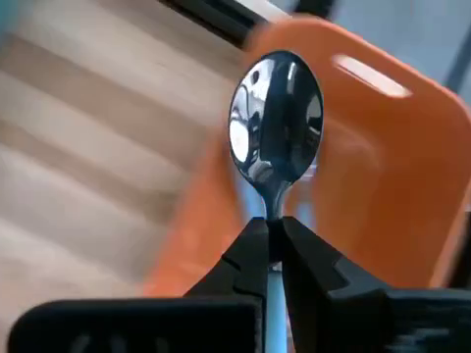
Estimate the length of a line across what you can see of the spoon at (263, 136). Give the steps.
True size ≈ 3.2 cm
Edges: (229, 136), (321, 136)
Apparent size = 321 − 229 = 92 px
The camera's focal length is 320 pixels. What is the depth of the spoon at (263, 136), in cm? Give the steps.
Distance from the camera = focal length × true size ÷ apparent size = 320 × 3.2 ÷ 92 = 11.1 cm
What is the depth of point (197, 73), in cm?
23.0
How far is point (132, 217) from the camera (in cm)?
22.1
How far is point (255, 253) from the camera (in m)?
0.08
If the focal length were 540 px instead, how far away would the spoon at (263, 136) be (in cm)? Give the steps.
Distance from the camera = focal length × true size ÷ apparent size = 540 × 3.2 ÷ 92 = 18.8 cm
